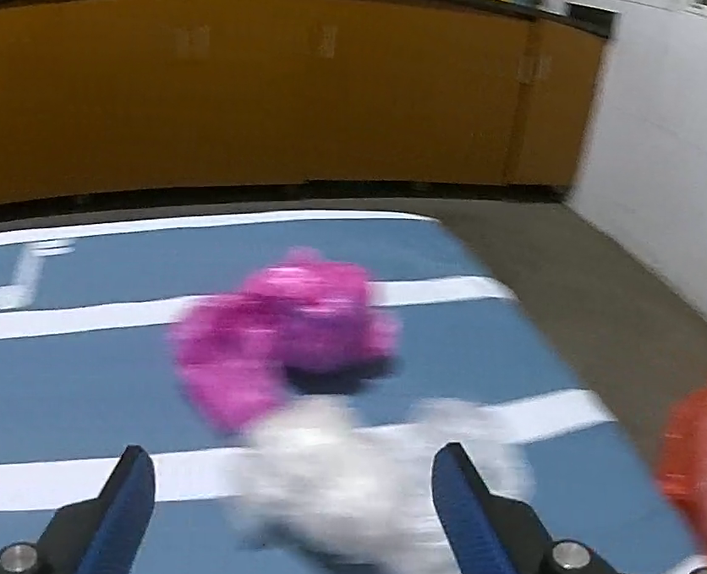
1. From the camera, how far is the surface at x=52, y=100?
1297 millimetres
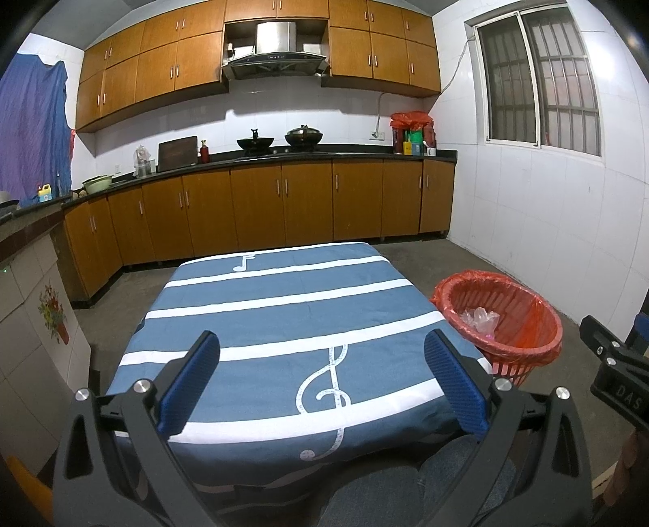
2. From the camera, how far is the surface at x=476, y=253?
1853 millimetres
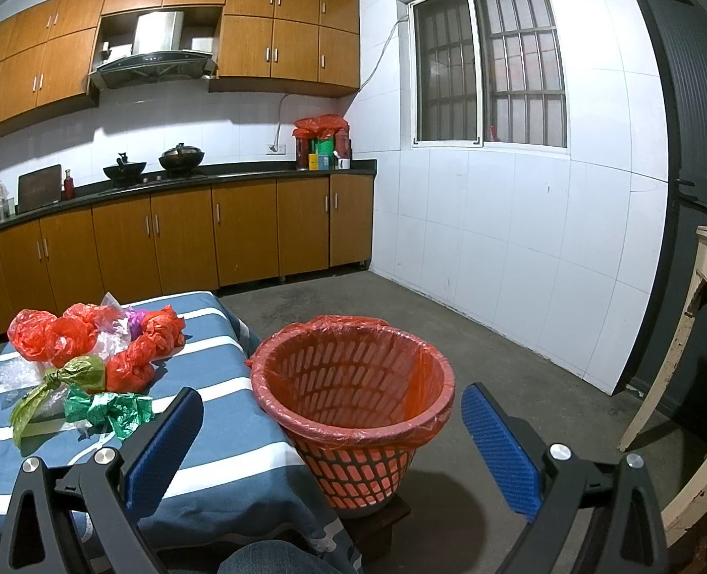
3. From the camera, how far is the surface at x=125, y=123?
1566 millimetres
